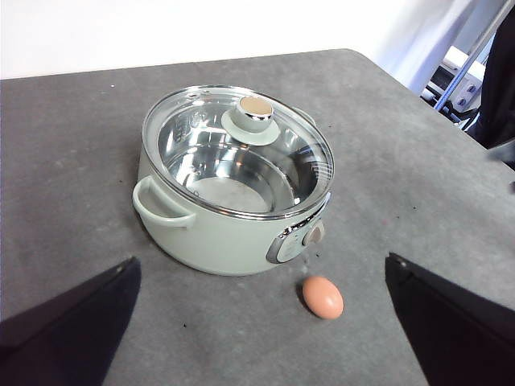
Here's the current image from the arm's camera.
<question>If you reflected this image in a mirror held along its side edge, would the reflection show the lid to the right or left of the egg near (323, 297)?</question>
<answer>Right.</answer>
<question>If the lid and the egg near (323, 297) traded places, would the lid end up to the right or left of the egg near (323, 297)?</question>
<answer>Right.</answer>
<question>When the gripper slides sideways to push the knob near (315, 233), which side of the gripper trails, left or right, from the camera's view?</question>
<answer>Left.</answer>
